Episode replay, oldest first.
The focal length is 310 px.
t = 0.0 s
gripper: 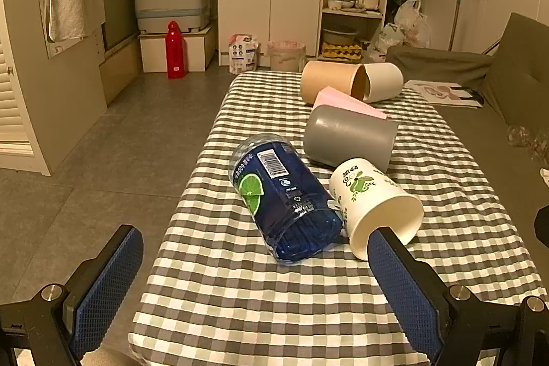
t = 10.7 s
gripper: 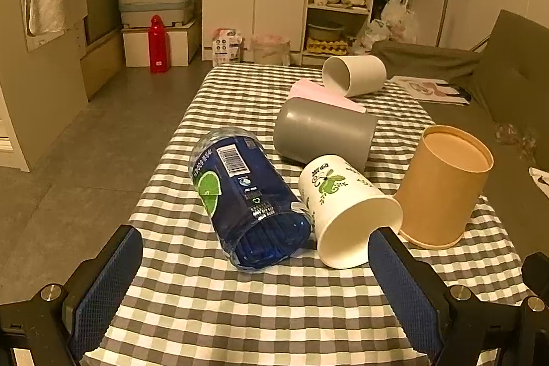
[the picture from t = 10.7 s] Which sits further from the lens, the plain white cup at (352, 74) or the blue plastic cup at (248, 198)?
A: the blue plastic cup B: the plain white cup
B
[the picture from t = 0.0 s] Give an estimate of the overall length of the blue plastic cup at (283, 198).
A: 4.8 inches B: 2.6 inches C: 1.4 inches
A
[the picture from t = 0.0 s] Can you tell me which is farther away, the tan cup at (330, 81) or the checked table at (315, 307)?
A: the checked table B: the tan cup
B
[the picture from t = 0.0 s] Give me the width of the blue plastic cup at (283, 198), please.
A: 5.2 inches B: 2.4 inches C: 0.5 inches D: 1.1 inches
B
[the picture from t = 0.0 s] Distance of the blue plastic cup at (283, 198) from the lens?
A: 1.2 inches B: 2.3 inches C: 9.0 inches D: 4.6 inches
C
